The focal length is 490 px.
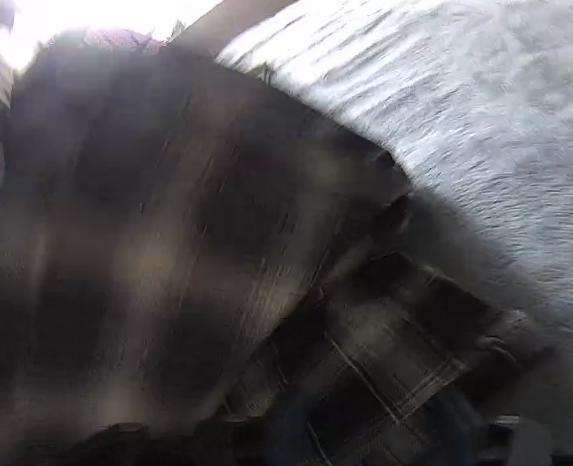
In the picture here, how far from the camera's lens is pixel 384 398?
0.465 feet

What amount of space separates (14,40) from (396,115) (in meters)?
2.631

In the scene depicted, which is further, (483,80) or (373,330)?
(483,80)

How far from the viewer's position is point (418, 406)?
5.26 inches

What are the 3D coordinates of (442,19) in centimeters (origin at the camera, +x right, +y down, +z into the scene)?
(15.5, -23.2, 46.9)

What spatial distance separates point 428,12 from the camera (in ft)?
1.712

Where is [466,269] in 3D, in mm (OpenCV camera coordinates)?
(70, 14, 182)

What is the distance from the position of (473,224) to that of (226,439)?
15.4cm

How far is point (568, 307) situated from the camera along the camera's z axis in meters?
0.140

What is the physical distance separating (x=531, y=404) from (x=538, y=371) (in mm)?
12

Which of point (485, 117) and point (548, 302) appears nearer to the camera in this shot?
point (548, 302)

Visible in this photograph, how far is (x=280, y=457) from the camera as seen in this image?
0.084m

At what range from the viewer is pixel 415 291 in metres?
0.183

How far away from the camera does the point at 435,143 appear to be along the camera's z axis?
27.5 centimetres

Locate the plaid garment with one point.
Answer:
(151, 245)

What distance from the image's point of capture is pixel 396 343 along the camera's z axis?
16.5cm

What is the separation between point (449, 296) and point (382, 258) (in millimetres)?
44

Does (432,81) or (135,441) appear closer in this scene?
(135,441)
